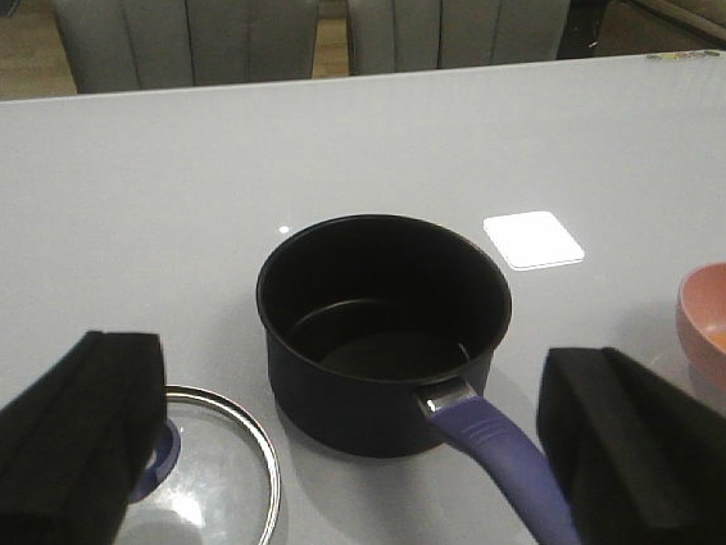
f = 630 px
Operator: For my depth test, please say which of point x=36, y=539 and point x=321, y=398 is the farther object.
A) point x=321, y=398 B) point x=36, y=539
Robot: A
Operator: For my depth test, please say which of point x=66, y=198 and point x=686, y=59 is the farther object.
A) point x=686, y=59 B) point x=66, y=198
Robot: A
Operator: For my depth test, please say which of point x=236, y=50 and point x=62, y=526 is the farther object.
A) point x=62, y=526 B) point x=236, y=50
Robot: B
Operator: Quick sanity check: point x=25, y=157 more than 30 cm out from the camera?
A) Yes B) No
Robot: A
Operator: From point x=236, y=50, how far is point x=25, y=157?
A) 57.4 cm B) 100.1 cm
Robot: A
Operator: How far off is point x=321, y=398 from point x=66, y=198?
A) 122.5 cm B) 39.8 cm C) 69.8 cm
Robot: B
